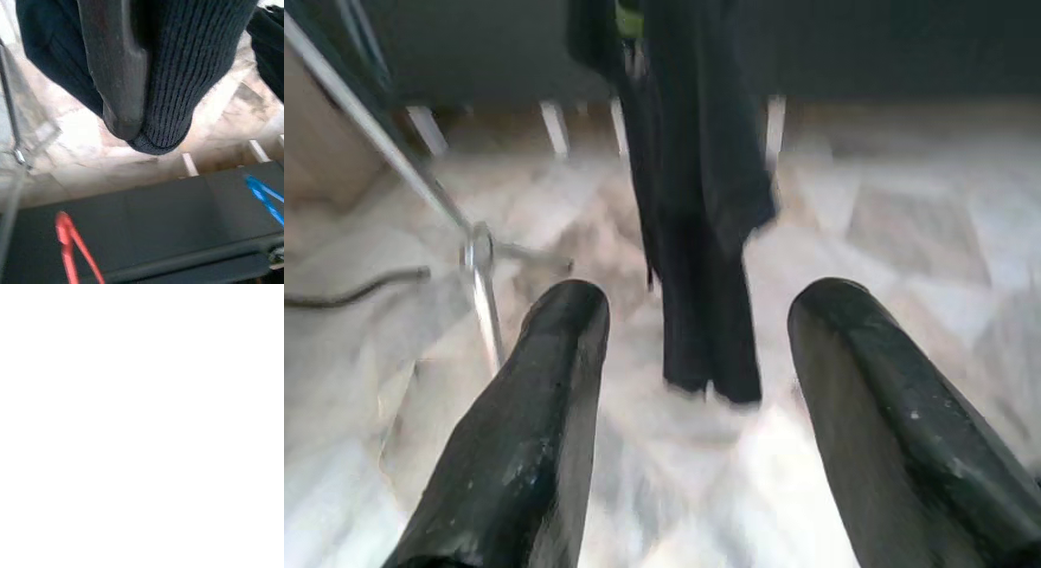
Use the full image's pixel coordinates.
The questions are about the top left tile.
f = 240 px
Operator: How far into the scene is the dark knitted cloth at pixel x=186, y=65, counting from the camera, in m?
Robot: 0.061 m
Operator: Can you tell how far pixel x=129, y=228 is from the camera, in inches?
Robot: 35.8 in
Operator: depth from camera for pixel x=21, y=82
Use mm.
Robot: 798 mm
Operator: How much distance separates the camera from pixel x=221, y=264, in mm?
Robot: 939 mm
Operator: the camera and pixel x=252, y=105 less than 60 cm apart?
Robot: Nope
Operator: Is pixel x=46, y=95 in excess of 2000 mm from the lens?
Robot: Nope
